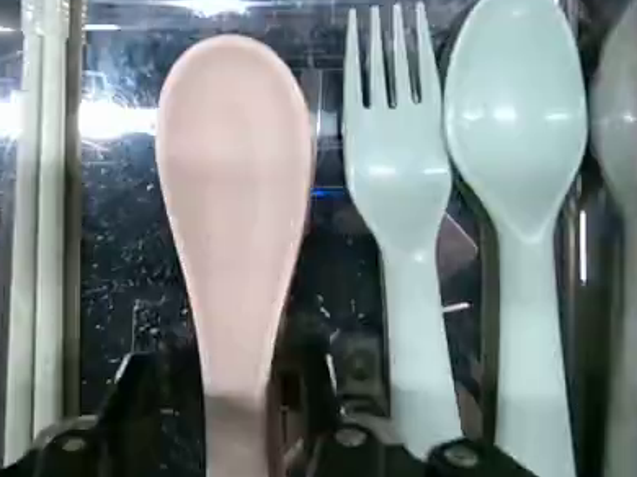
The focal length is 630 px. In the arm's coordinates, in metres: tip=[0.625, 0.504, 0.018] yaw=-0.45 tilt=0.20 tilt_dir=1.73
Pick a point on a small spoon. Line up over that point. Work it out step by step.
Small spoon: at (516, 105)
Spot straight below the gripper: (232, 379)
Offset right in the picture ≈ 0.068 m
Offset up in the picture ≈ 0.066 m
Picture right, in the arm's axes = (cos(yaw), sin(yaw)) = (cos(-0.45), sin(-0.45)) = (0.900, -0.435)
Picture up, in the arm's axes = (-sin(yaw), cos(yaw)) = (0.435, 0.900)
Move = offset right × picture right + offset up × picture up = 0.068 × (0.900, -0.435) + 0.066 × (0.435, 0.900) = (0.090, 0.030) m
Goal = tip + move = (0.625, 0.504) + (0.090, 0.030) = (0.715, 0.534) m
Distance to move = √(0.090² + 0.030²) = 0.095 m
Already lined up (within 0.02 m)? 0.095 ≥ 0.02, so no
